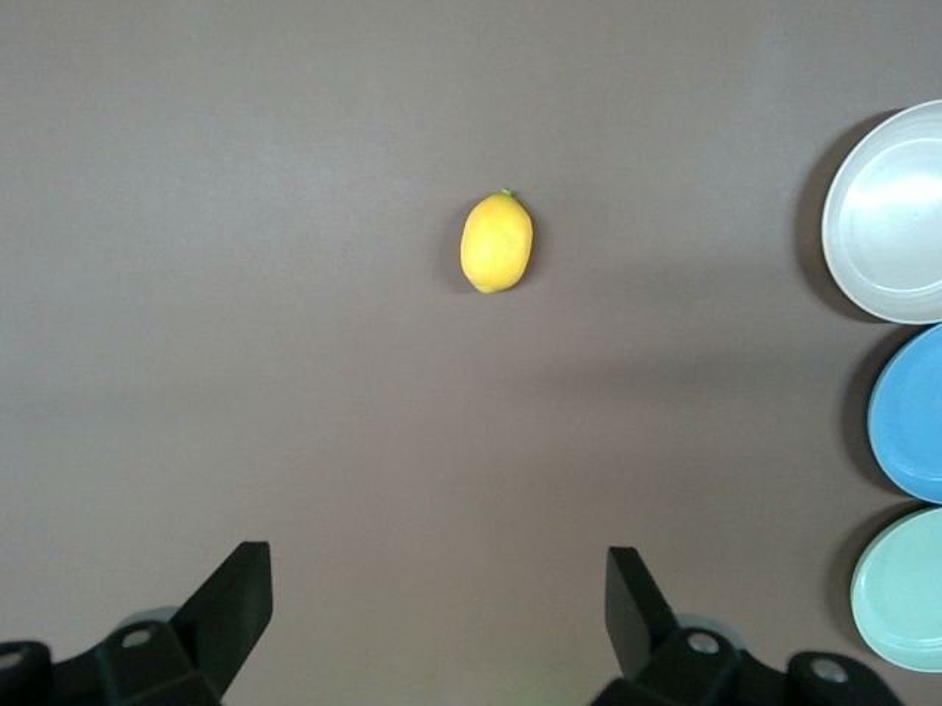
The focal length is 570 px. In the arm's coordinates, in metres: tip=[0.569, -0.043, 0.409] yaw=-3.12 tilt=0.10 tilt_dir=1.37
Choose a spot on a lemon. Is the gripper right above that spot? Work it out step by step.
Lemon: pixel (498, 228)
Going straight down, the gripper lands at: (474, 344)
Offset right in the image ≈ 0.024 m
Offset up in the image ≈ 0.111 m
Image right, in the arm's axes = (cos(yaw), sin(yaw)) = (cos(-3.12), sin(-3.12)) = (-1.000, -0.022)
Image up, in the arm's axes = (-sin(yaw), cos(yaw)) = (0.022, -1.000)
Move = offset right · image right + offset up · image up = 0.024 · (-1.000, -0.022) + 0.111 · (0.022, -1.000) = (-0.022, -0.112) m
New position = tip + move = (0.569, -0.043) + (-0.022, -0.112) = (0.547, -0.155) m
Distance to move = √((-0.022)² + (-0.112)²) = 0.114 m
Lined up (within 0.02 m)? 0.114 ≥ 0.02, so no
